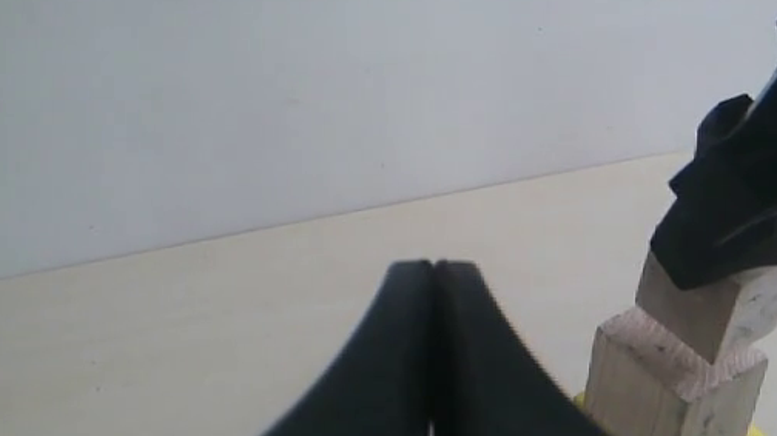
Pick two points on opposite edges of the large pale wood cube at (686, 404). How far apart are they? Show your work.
Actual size ≈ 7.0 cm
Edges: (590, 371), (748, 426)
Apparent size = sqrt((748 - 590)^2 + (426 - 371)^2) = 167 px
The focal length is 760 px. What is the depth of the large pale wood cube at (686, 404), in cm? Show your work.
Depth = focal length * actual size / apparent size = 760 * 7.0 / 167 = 31.9 cm
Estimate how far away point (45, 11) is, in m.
0.55
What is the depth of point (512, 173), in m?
0.77
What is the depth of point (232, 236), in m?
0.68
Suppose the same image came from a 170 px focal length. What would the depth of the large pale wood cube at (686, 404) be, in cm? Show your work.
Depth = focal length * actual size / apparent size = 170 * 7.0 / 167 = 7.1 cm
